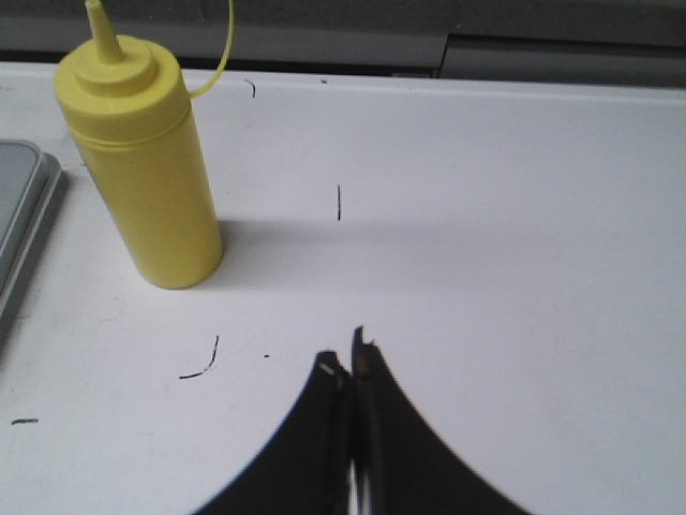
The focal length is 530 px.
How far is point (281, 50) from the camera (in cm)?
51.8
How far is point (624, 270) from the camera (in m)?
0.409
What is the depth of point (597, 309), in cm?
38.6
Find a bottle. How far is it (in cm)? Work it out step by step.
Location: (120, 88)
Opposite edges: (85, 163), (193, 121)
Apparent size = √((193 − 85)² + (163 − 121)²) = 116 px
True size ≈ 5.9 cm
Distance = focal length × true size ÷ apparent size = 530 × 5.9 ÷ 116 = 27.0 cm
